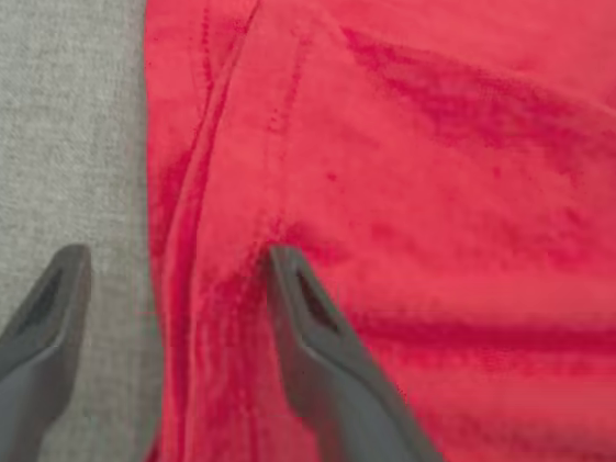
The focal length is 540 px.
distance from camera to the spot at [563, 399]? 12.8 cm
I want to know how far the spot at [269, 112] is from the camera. 12.9 cm
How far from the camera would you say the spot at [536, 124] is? 15.5 cm
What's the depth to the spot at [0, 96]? 11.5 cm
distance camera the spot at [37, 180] 10.9 cm
